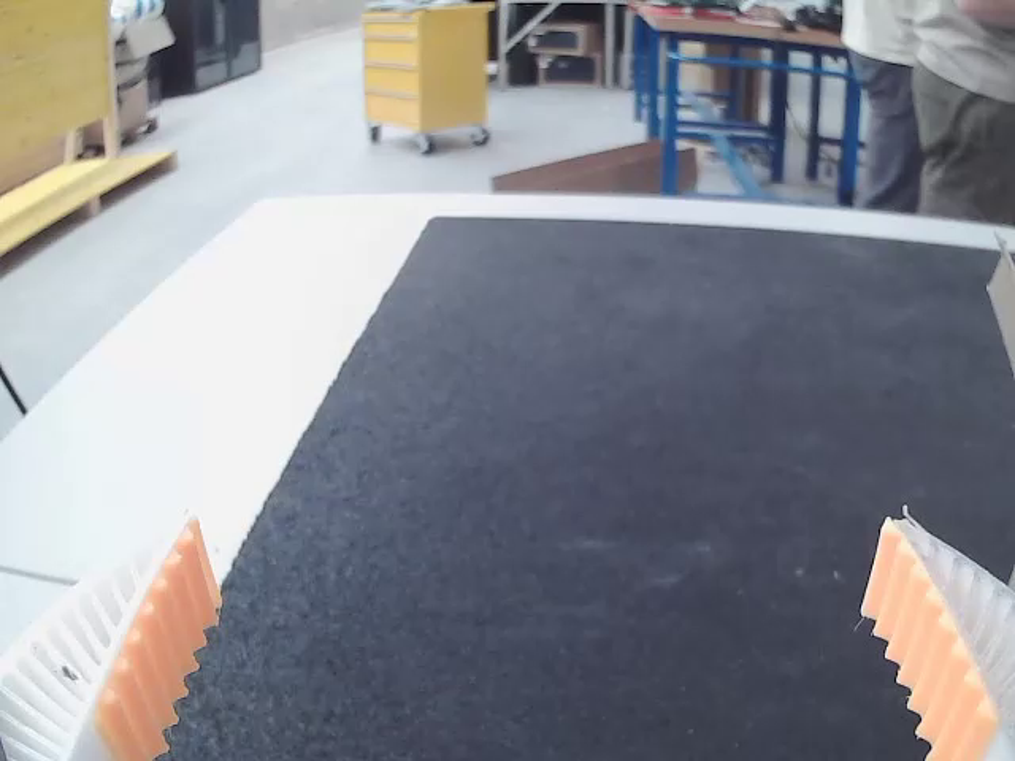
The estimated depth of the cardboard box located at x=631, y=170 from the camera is 121.1 inches.
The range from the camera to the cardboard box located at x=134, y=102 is 202.0 inches.
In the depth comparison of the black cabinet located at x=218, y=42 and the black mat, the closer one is the black mat.
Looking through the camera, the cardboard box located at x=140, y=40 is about 198.2 inches away.
